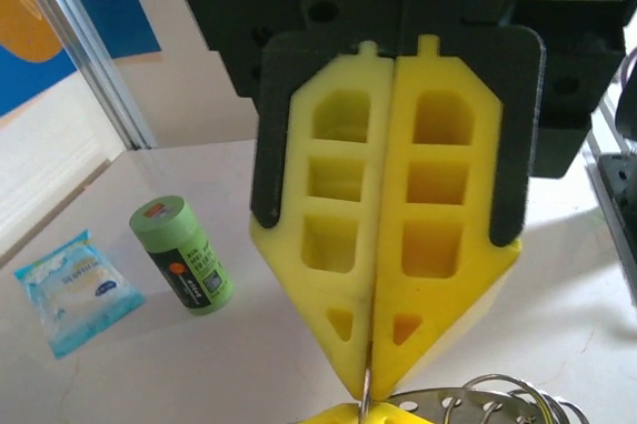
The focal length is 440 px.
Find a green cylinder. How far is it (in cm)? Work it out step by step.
Position in the image: (183, 253)
Opposite edges: (149, 202), (219, 306)
Span in the image = √((219 - 149)² + (306 - 202)²) = 125 px
Real span ≈ 11.3 cm
Depth = focal length · real span / span in the image = 440 · 11.3 / 125 = 39.8 cm
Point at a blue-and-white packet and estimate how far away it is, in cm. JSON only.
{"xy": [77, 291], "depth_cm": 46.2}
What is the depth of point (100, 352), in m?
0.407
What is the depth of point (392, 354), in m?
0.078
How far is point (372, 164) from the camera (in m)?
0.079
